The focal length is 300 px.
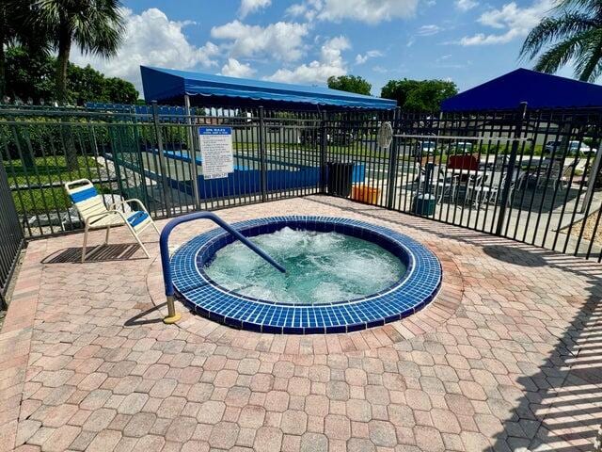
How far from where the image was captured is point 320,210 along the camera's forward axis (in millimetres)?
7262

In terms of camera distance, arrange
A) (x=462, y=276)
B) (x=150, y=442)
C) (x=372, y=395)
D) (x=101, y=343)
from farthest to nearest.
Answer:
(x=462, y=276) > (x=101, y=343) > (x=372, y=395) > (x=150, y=442)

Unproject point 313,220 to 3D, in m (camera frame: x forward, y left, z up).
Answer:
(6.22, -0.26, 0.11)

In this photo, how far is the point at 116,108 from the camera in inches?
296

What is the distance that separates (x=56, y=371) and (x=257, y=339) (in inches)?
62.1

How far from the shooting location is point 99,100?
45188 millimetres

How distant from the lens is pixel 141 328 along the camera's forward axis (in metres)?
2.89

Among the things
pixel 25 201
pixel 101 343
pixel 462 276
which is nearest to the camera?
pixel 101 343

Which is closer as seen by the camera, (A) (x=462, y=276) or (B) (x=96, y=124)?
(A) (x=462, y=276)

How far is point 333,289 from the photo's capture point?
430cm

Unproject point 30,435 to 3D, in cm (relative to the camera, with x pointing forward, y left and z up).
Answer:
(185, 167, -130)

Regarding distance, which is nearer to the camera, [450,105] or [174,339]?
[174,339]

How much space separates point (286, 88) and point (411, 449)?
10.7 meters

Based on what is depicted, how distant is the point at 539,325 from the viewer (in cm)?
301

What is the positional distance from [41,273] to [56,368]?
2.25m

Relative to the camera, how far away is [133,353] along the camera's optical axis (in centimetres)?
256

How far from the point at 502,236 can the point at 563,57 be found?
11887 millimetres

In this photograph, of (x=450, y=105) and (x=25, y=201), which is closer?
(x=25, y=201)

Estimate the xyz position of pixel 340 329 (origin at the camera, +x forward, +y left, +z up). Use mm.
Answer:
(2828, -377, -972)

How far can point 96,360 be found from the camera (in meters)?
2.49

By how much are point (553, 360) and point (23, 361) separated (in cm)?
443

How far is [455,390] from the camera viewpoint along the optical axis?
7.27 ft

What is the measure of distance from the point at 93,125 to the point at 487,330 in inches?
261
